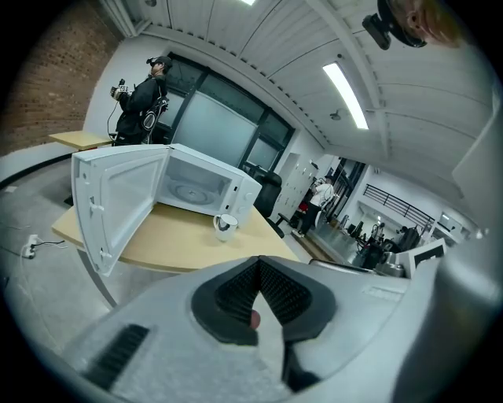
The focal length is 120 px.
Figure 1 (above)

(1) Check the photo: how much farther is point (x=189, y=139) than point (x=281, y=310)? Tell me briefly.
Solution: 213.6 cm more distance.
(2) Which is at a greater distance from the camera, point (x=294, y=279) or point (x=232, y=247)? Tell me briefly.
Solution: I think point (x=232, y=247).
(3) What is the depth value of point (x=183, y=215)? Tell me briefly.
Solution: I'd say 47.3 cm.
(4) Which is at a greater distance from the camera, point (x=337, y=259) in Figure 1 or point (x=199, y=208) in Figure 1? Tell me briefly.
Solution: The more distant is point (x=337, y=259) in Figure 1.
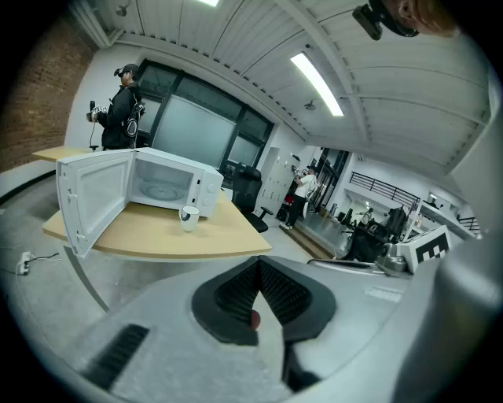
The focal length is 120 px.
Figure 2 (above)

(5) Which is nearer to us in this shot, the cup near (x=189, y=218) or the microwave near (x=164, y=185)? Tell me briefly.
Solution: the cup
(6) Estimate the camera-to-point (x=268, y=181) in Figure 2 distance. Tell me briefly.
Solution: The depth is 283.4 cm.
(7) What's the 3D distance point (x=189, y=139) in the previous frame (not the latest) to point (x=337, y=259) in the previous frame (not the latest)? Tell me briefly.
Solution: Estimated: 434.7 cm.
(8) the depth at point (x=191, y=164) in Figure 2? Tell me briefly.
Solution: 54.3 cm, roughly.
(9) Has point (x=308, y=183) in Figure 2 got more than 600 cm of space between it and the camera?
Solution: No
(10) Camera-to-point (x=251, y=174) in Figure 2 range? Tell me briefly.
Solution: Maybe 174.0 cm.
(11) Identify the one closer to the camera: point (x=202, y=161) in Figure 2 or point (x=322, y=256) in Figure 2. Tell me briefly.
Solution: The closer one is point (x=322, y=256) in Figure 2.
